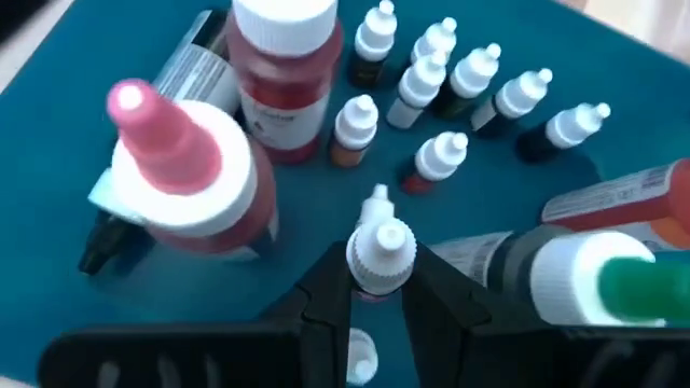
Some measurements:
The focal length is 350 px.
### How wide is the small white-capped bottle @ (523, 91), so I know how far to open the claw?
1.7 cm

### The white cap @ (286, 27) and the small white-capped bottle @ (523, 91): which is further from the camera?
The small white-capped bottle

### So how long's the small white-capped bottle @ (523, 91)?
4.7 cm

